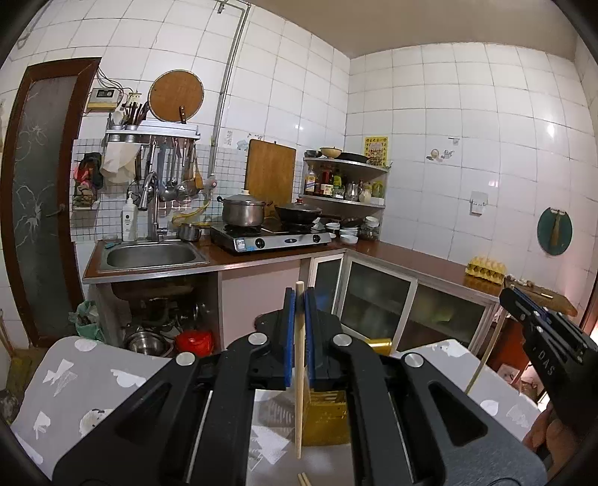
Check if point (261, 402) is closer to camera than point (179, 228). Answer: yes
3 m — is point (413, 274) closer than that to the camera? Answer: yes
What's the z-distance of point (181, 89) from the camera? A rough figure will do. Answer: 1.1 m
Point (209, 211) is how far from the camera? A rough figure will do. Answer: 1.5 m
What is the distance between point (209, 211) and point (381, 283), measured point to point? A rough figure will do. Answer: 1.2 m
